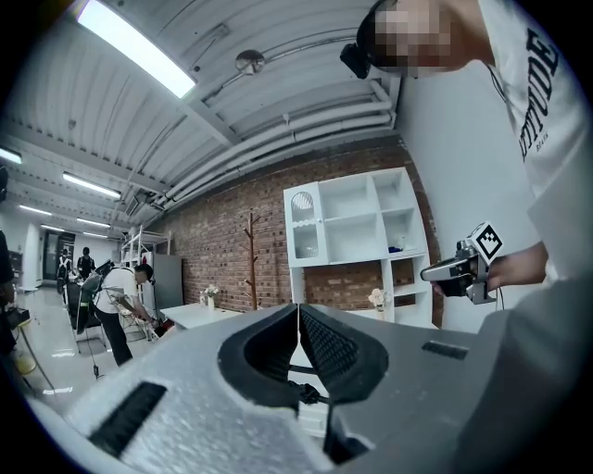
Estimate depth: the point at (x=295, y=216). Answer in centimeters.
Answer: 108.5 centimeters
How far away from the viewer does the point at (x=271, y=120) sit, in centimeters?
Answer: 140.6 centimeters
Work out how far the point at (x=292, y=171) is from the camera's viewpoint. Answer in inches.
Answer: 60.9 inches
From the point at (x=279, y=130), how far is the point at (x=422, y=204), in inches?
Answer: 60.5 inches
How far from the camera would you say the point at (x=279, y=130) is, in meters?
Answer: 1.161 meters
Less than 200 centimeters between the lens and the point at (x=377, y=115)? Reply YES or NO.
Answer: YES
